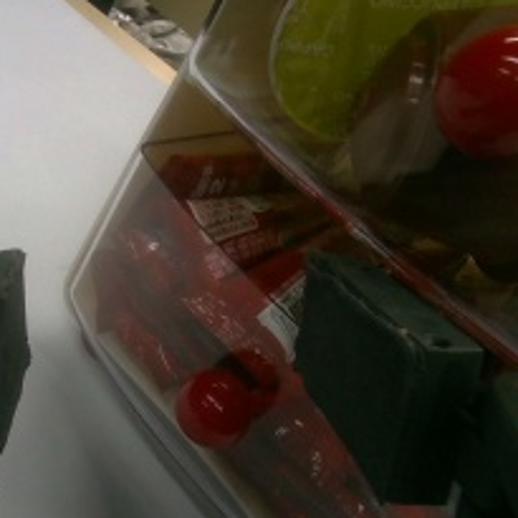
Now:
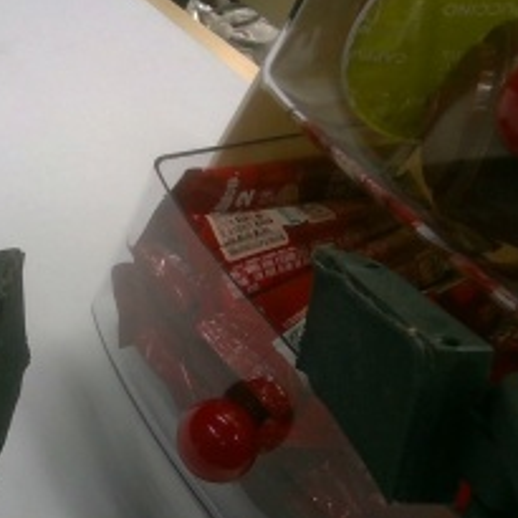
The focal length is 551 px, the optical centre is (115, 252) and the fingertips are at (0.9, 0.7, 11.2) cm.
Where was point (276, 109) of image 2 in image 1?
[204, 103]
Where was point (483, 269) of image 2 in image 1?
[411, 265]
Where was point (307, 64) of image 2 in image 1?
[233, 55]
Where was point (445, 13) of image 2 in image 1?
[373, 5]
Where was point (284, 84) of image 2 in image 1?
[211, 76]
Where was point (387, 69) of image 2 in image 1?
[315, 62]
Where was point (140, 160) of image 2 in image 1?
[61, 161]
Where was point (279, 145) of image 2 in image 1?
[212, 142]
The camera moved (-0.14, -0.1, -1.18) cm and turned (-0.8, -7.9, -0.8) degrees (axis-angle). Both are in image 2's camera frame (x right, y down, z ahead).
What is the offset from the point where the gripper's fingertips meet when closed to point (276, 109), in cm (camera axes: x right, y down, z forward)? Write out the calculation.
Same point in image 1: (204, 103)
Lens distortion: small, but the parallax is too slight for a reliable depth
Estimated depth ~ 14.7 cm
Right of the camera = (x - centre x) * depth / focal length = (276 - 115) * 14.7 / 551 = 4.3 cm
Down from the camera = (y - centre y) * depth / focal length = (109 - 252) * 14.7 / 551 = -3.8 cm
From the fingertips = (right, down, depth) - fingertips = (4.3, -3.8, 14.7) - (0.9, 0.7, 11.2) = (3.4, -4.5, 3.5) cm
If I closed now, would that point be between the fingertips? no
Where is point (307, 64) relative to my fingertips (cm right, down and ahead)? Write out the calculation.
Same point in image 1: (233, 55)
Lens distortion: small
Without the rotation = (233, 55) rotated by (0.8, 7.9, 0.8) degrees = (319, 40)
Parallax in y = 40 - 64 = -24 px
Pixels from centre = 40 - 252 = -212 px
Depth = (focal length * move down - pixels from centre * move ahead) / parallax = (551 * (-0.1) - (-212) * (-1.18)) / (-24) = (-55.1 - 250.16) / (-24) = -305.26 / (-24) = 12.7 cm
Right of the camera = (x - centre x) * depth / focal length = (307 - 115) * 12.7 / 551 = 4.4 cm
Down from the camera = (y - centre y) * depth / focal length = (64 - 252) * 12.7 / 551 = -4.3 cm
From the fingertips = (right, down, depth) - fingertips = (4.4, -4.3, 12.7) - (0.9, 0.7, 11.2) = (3.5, -5.0, 1.5) cm
If I closed now, would that point be between the fingertips? no
